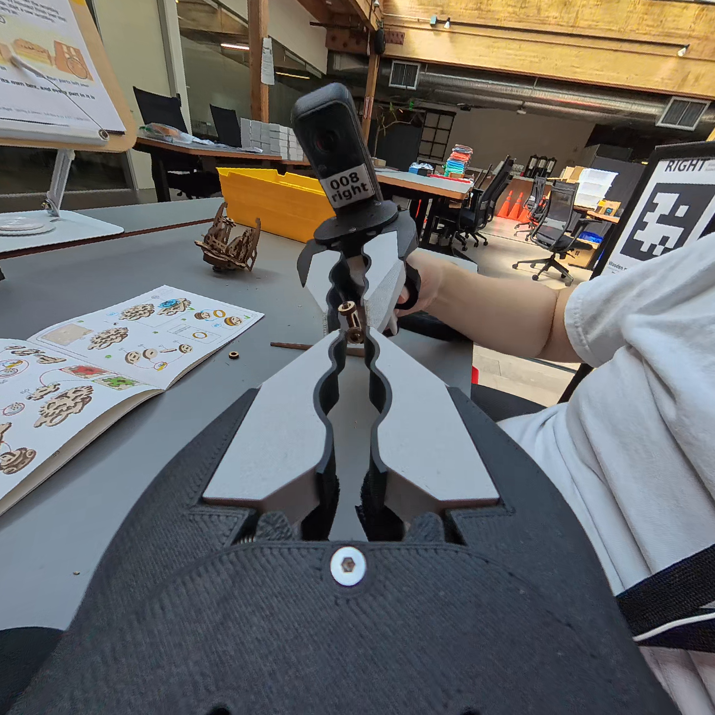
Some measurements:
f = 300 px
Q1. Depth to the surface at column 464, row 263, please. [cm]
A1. 73.4cm or so.

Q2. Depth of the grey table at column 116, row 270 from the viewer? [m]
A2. It's about 0.395m away.

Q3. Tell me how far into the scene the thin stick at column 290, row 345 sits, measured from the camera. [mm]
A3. The depth is 320mm.

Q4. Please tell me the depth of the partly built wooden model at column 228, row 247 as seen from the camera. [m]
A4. It's roughly 0.415m from the lens.

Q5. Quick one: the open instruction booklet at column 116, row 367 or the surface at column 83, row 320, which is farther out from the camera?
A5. The surface at column 83, row 320 sits farther back.

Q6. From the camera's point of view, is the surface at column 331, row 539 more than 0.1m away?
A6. Yes

